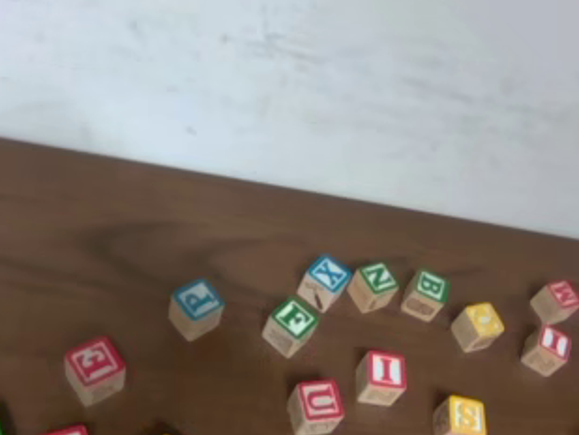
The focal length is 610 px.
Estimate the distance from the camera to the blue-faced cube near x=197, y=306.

Around 17.9in

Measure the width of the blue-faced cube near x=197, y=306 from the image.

Around 1.7in

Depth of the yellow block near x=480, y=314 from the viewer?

Around 21.1in

